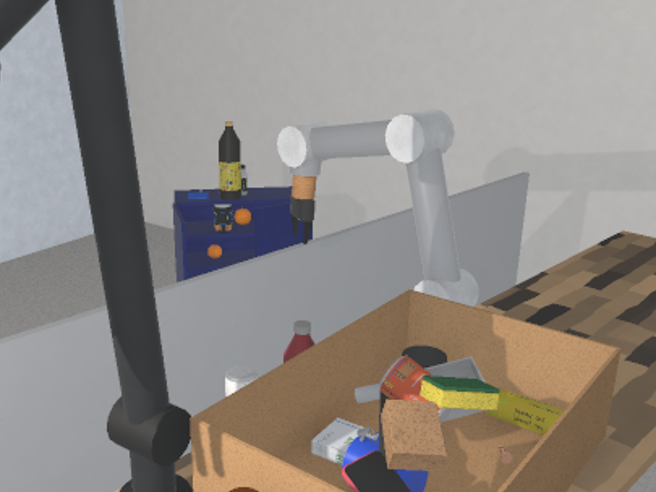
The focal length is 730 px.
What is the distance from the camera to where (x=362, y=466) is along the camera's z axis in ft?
3.182

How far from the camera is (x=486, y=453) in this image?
122.8 cm

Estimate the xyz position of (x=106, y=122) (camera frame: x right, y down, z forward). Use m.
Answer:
(-0.249, -0.139, 0.813)

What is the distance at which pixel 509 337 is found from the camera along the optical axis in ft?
4.432

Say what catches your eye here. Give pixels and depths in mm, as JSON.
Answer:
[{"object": "sponge", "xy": [460, 392], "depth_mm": 1099}, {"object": "box", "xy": [413, 436], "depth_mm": 983}]

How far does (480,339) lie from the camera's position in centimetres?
138.7

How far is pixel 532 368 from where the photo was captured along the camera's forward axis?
1.340 metres

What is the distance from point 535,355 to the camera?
133.0 cm

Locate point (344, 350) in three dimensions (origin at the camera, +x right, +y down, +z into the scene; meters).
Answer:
(0.028, 0.184, 1.290)

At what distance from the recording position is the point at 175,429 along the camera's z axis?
99.5 centimetres

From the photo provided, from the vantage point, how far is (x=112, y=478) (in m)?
1.543
